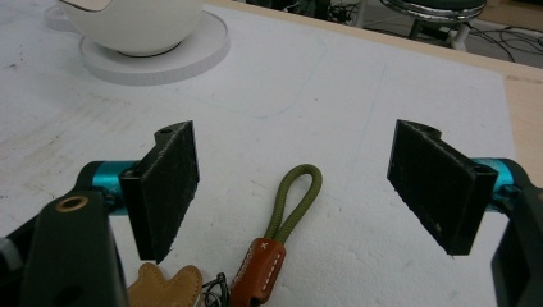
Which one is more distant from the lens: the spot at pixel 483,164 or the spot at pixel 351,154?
The spot at pixel 351,154.

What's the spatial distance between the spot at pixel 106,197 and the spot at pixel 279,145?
16.4 centimeters.

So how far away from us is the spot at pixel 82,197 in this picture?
6.9 centimeters.

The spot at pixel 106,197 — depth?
7.8 centimeters.

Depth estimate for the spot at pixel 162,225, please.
8.1 centimeters.

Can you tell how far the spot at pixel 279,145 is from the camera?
23.1 centimeters.

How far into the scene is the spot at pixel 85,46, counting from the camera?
30.5 centimeters.

